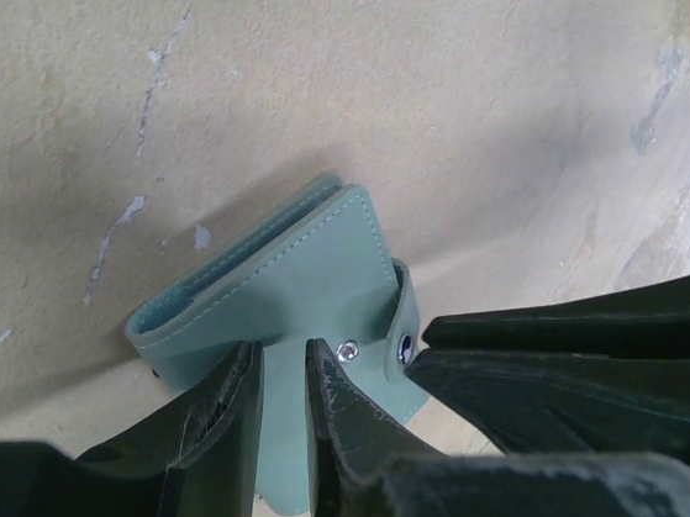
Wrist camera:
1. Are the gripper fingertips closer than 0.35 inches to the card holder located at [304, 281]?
No.
